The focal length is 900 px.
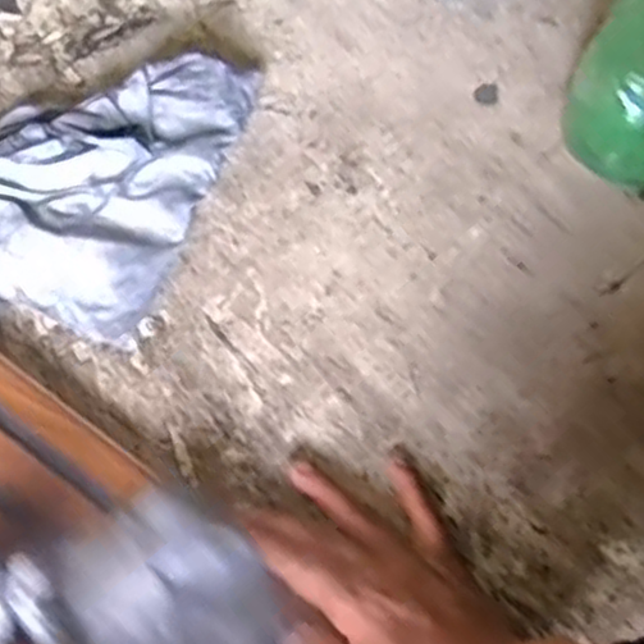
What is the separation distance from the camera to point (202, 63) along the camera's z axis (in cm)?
54.6

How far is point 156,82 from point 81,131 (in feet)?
0.183

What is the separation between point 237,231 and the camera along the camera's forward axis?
21.19 inches

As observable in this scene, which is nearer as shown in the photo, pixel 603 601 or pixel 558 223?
pixel 603 601

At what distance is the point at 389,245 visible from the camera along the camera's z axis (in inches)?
21.14

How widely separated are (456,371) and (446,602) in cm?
13.4

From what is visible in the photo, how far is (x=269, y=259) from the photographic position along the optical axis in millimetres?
531

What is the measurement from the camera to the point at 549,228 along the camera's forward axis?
543 millimetres

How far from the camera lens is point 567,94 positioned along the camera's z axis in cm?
55.6

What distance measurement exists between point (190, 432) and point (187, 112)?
194 mm

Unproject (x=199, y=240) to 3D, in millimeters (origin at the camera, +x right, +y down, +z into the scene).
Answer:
(-74, -49, 536)

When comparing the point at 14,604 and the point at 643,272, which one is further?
the point at 643,272

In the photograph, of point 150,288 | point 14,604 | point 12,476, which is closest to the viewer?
point 14,604

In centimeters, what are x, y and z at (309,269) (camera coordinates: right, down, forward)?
(-0.8, -3.0, 52.9)

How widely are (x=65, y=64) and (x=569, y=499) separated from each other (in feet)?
1.337

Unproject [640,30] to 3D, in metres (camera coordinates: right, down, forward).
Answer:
(0.161, -0.148, 0.474)

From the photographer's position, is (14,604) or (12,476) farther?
(12,476)

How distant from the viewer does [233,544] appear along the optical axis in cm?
43.6

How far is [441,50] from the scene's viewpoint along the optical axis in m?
0.587

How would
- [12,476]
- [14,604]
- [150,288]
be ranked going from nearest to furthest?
1. [14,604]
2. [12,476]
3. [150,288]

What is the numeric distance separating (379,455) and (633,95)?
23.9 cm

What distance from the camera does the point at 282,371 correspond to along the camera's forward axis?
50.7cm

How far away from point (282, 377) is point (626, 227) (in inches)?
8.69
